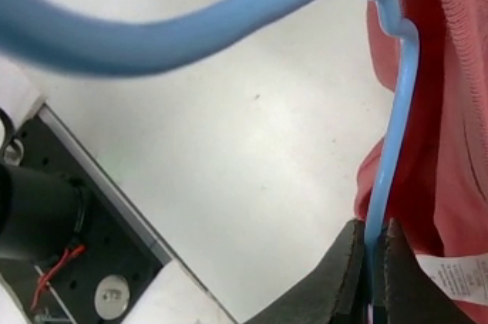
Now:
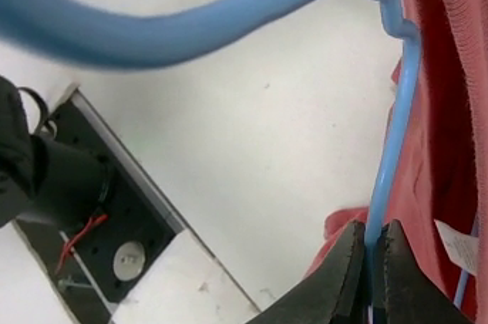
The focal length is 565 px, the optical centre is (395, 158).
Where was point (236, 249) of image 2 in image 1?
[231, 281]
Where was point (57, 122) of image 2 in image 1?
[24, 141]
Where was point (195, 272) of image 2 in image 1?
[187, 307]
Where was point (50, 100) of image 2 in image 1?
[16, 115]
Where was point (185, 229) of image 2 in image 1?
[173, 260]
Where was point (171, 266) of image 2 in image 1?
[159, 302]
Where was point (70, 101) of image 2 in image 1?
[38, 116]
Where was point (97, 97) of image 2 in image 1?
[67, 111]
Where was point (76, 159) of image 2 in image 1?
[47, 186]
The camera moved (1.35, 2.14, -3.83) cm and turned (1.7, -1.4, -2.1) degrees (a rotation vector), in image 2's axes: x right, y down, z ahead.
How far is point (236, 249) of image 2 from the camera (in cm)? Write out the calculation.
In image 1: (231, 281)
Lens distortion: small
Without the rotation = (231, 281) rotated by (-1.7, 1.4, 2.1) degrees = (240, 292)
Shift in y = 292 - 249 = 43 px
Pixels from centre = 292 - 158 = 134 px
Depth = (focal length * move down - pixels from centre * move ahead) / shift = (565 * 2.14 - 134 * (-3.83)) / 43 = (1209.1 - (-513.22)) / 43 = 1722.32 / 43 = 40.1 cm
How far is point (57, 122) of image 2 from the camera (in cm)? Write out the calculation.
In image 1: (24, 141)
Lens distortion: too large to triangulate
Estimated depth: about 50.6 cm
